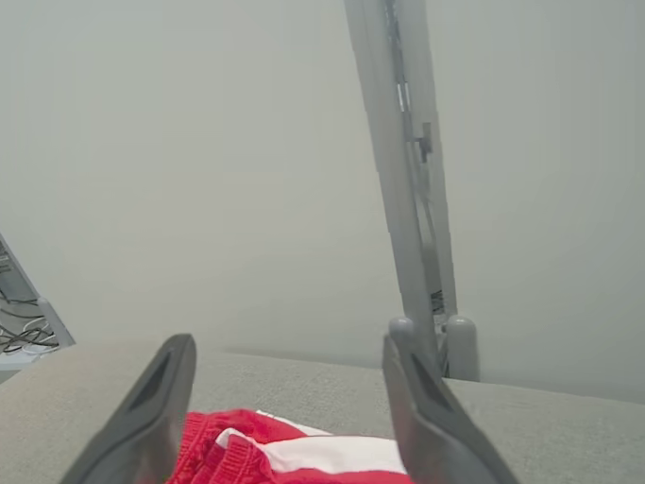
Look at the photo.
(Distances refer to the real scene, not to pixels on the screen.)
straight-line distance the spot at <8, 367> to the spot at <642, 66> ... 1.678 m.
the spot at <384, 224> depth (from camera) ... 0.586 m.
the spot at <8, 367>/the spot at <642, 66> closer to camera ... The spot at <642, 66>.
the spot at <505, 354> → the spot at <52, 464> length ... 0.530 m.
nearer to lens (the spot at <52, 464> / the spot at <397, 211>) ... The spot at <52, 464>.
